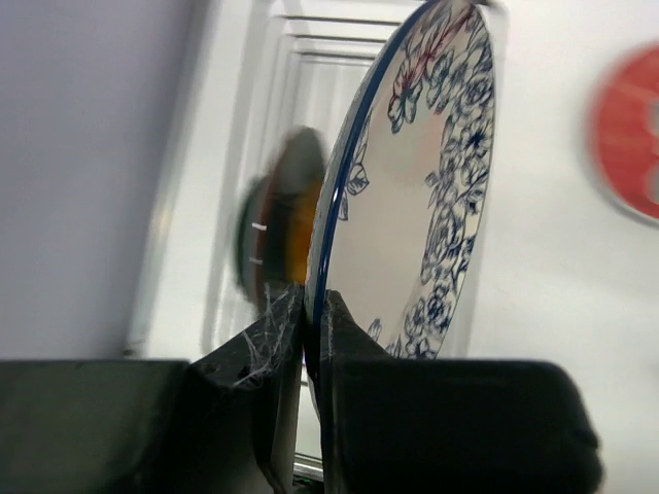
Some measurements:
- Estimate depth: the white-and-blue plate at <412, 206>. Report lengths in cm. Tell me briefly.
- The white-and-blue plate at <412, 206> sits about 19.0 centimetres away.
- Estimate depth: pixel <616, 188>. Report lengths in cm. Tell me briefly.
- Pixel <616, 188> sits about 46.8 centimetres away.
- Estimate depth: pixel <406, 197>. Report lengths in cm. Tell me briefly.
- Pixel <406, 197> sits about 18.4 centimetres away.
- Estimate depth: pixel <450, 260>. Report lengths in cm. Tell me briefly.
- Pixel <450, 260> sits about 23.6 centimetres away.
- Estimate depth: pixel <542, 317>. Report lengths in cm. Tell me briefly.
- Pixel <542, 317> sits about 47.8 centimetres away.
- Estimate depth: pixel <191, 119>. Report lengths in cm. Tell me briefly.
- Pixel <191, 119> sits about 54.2 centimetres away.
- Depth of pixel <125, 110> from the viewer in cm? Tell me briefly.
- 51.8 centimetres, roughly.
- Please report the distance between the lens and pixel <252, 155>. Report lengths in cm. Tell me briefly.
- I'd estimate 52.9 centimetres.
